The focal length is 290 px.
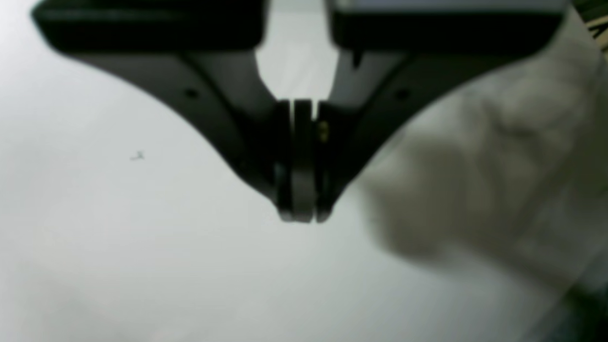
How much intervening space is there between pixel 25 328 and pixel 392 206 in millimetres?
228

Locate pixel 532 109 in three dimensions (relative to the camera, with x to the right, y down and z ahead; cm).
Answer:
(15.7, -4.2, 21.0)

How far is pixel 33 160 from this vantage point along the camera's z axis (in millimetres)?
155

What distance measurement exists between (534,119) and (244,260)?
218 millimetres

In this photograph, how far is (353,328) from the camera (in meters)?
0.196

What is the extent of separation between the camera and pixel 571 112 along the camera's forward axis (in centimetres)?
21.6

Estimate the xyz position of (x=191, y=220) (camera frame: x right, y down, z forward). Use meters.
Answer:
(-0.067, 0.029, 0.171)

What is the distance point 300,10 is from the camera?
17.8cm

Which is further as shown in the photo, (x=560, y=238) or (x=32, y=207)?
(x=560, y=238)

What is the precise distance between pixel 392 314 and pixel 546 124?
16.9 cm

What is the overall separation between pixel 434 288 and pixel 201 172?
6.87 inches

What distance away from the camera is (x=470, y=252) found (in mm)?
209

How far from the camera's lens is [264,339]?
0.606ft

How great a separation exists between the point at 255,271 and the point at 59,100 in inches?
5.65

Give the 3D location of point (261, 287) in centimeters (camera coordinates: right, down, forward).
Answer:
(-2.7, 7.3, 18.2)

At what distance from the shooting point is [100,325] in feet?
0.544

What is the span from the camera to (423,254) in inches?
7.95

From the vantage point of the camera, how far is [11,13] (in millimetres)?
149
